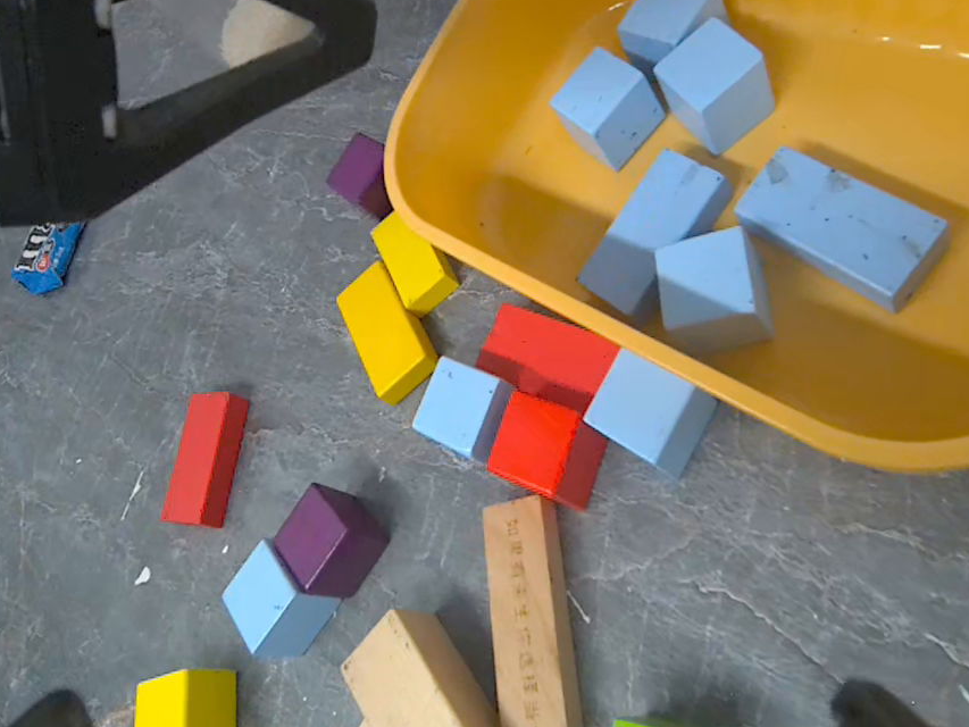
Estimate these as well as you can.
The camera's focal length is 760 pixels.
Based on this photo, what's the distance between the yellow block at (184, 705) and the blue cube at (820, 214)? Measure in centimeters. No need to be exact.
approx. 30 cm
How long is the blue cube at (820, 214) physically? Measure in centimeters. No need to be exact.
approx. 6 cm
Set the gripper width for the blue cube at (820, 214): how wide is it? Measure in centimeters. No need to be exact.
approx. 3 cm
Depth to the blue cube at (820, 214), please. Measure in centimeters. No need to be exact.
approx. 26 cm
